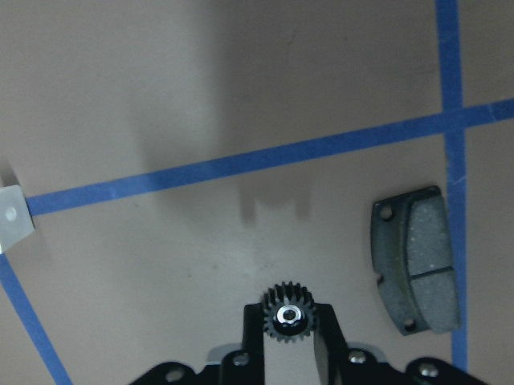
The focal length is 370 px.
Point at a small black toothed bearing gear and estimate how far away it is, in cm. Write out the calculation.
Position in the image: (287, 302)
Edges: (286, 284), (291, 340)
Size in pixels = sqrt((291 - 286)^2 + (340 - 284)^2) = 56 px
Real size ≈ 2.2 cm
Depth = focal length * real size / size in pixels = 370 * 2.2 / 56 = 14.5 cm
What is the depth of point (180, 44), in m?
0.163
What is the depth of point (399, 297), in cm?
21.1
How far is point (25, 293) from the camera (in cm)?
20.3
